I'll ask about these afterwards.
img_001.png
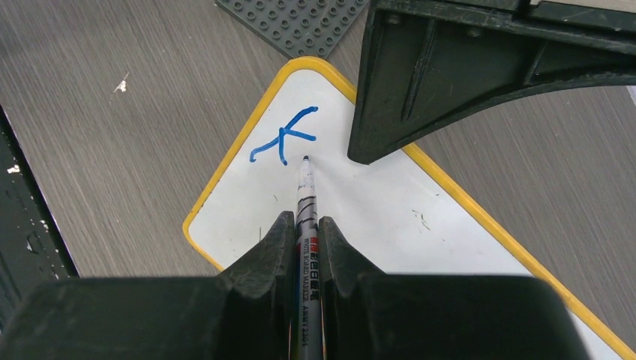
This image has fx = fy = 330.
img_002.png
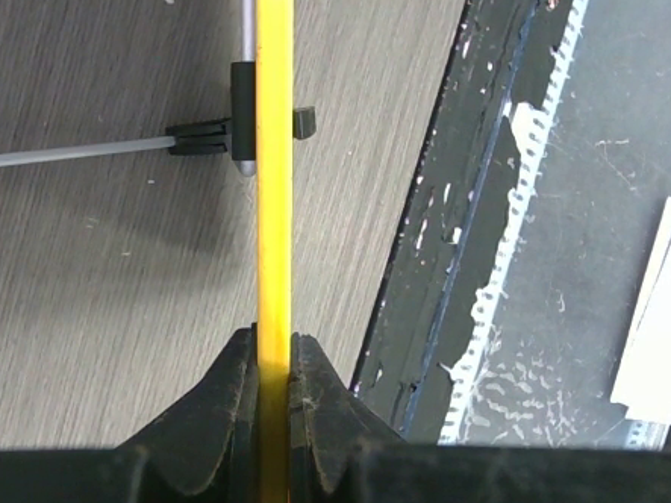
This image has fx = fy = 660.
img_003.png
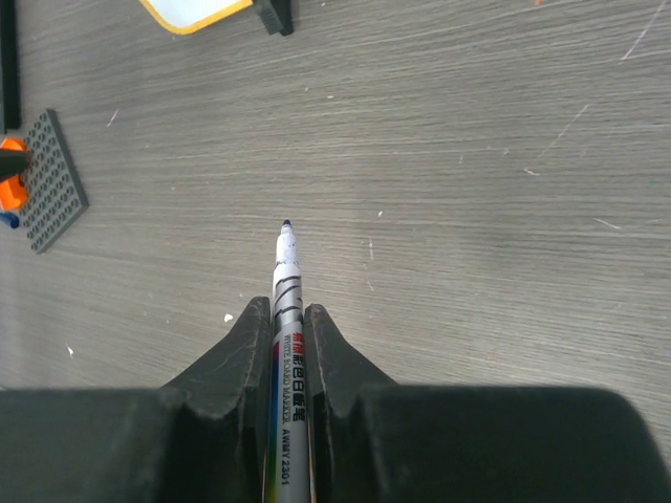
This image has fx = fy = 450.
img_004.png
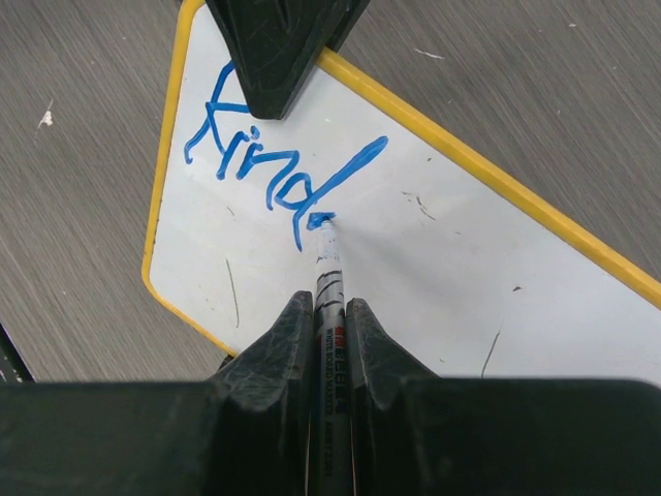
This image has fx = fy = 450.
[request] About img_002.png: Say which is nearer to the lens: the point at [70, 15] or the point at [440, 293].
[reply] the point at [70, 15]
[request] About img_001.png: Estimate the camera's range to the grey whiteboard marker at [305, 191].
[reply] 15.8 centimetres
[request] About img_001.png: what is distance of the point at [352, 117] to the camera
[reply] 17.3 centimetres
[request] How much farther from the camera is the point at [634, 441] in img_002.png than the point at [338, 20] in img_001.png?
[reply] 39.4 centimetres
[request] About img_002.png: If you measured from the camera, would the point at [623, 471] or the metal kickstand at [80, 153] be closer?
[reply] the point at [623, 471]
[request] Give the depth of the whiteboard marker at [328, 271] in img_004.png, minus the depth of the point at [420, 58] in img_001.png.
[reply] 2.9 centimetres
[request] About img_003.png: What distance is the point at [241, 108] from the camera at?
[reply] 36.3 centimetres
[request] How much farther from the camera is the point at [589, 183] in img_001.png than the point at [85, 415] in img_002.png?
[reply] 12.4 centimetres
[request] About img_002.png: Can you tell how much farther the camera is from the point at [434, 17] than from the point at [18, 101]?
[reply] 15.4 centimetres
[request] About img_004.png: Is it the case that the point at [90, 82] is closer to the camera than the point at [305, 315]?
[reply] nope
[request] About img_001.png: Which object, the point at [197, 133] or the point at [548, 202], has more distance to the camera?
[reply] the point at [548, 202]
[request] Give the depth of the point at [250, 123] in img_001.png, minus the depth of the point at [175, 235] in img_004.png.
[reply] -5.1 centimetres
